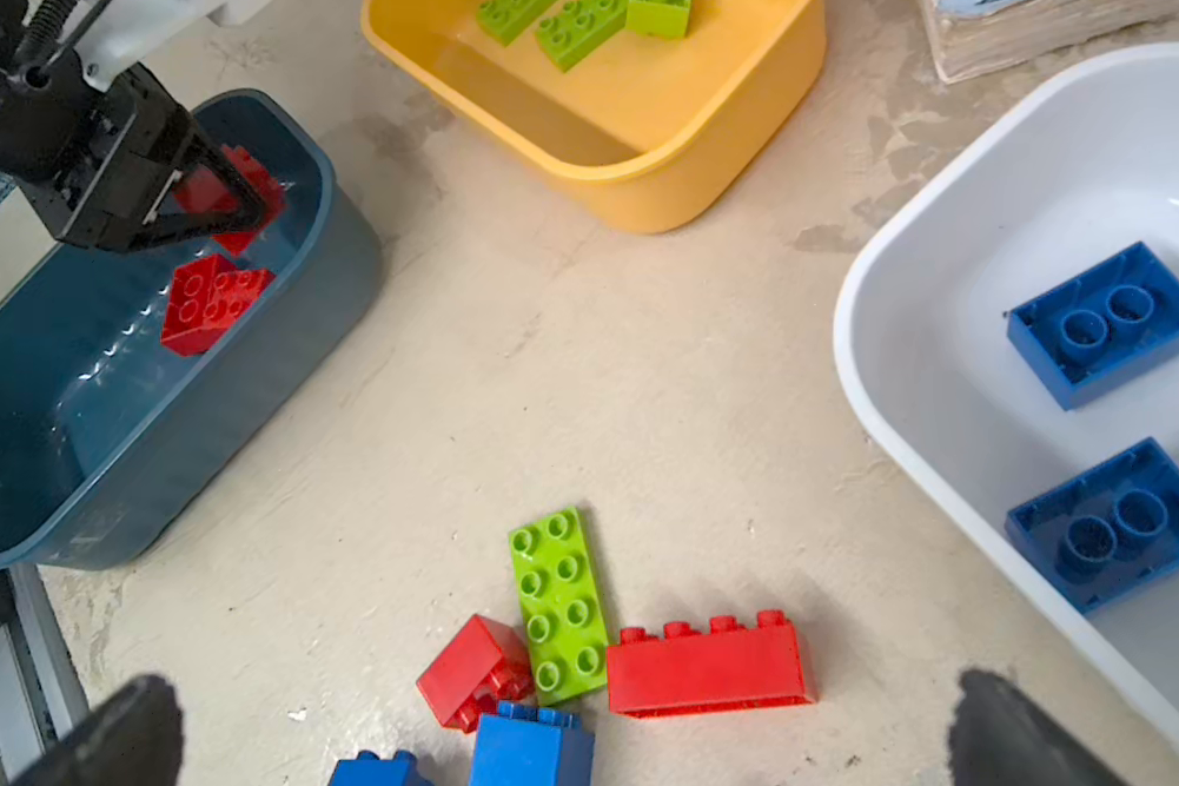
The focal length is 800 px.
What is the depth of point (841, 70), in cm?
38.9
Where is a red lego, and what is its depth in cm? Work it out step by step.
Position in the image: (733, 668)
Edges: (608, 673), (800, 655)
Size in pixels = √((800 - 608)² + (673 - 655)²) = 193 px
Actual size ≈ 6.5 cm
Depth = focal length × actual size / size in pixels = 800 × 6.5 / 193 = 26.9 cm
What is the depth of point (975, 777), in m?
0.09
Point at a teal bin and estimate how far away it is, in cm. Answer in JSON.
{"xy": [88, 428], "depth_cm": 47.6}
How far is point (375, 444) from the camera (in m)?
0.39
